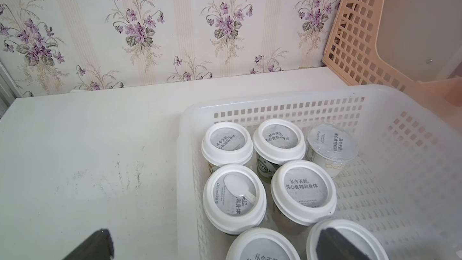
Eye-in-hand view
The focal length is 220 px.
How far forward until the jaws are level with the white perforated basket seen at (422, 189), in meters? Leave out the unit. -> 0.162
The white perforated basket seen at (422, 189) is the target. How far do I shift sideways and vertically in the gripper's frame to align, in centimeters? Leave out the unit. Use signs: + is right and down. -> +28.7, +13.2
